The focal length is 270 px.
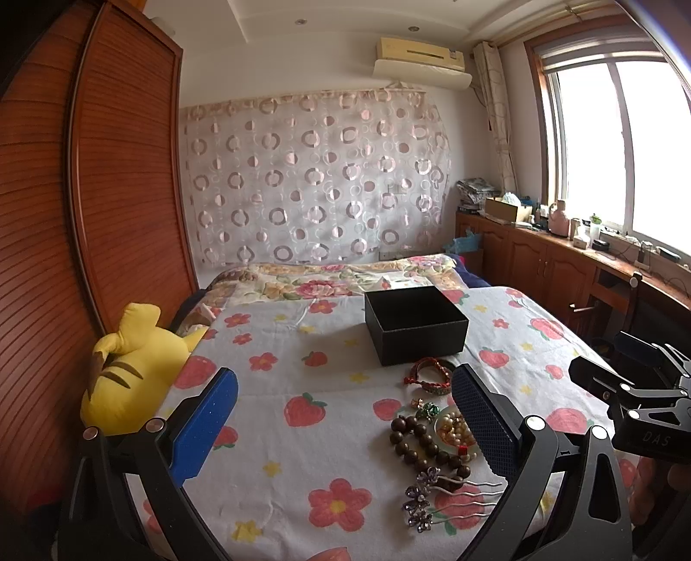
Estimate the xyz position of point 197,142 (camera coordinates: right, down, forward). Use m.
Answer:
(-1.223, -1.252, 1.693)

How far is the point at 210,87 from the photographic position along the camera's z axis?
59.96 inches

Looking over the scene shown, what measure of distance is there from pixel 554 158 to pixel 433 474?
227.8 centimetres

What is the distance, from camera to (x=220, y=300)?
3.619ft

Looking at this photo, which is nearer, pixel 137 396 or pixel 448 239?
pixel 137 396

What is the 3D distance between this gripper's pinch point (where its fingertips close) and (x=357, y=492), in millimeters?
152

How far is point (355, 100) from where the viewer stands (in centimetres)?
174.7

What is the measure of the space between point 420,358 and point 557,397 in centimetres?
20.8

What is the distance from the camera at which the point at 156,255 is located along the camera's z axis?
90.4 centimetres

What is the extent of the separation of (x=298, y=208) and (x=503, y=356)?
198.9cm

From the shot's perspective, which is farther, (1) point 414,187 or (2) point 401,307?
(1) point 414,187

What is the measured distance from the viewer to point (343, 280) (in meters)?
1.370

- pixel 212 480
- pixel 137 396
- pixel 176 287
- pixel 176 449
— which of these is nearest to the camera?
pixel 176 449

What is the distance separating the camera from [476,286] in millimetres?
1209

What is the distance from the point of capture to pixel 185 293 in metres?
1.149

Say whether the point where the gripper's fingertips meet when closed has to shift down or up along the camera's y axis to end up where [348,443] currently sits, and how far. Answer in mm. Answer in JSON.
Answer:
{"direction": "down", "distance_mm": 117}

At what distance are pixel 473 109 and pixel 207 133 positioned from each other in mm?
2379

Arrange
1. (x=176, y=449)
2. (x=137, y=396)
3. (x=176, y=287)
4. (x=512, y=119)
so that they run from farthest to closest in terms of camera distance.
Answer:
(x=512, y=119) > (x=176, y=287) > (x=137, y=396) > (x=176, y=449)

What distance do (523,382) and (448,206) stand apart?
2218 mm

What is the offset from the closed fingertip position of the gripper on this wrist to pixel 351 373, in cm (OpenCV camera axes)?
(0.9, 7.1, 20.9)

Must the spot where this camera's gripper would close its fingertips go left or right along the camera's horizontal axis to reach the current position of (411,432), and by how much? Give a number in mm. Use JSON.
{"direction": "right", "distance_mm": 69}

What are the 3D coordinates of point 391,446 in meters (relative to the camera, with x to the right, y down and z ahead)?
(0.046, 0.153, 0.231)

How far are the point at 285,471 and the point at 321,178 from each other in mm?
2092

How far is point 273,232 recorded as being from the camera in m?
2.111

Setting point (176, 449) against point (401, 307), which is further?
point (401, 307)

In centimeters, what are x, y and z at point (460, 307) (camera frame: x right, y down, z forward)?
(22.8, 2.7, 49.2)

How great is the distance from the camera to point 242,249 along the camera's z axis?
2126mm
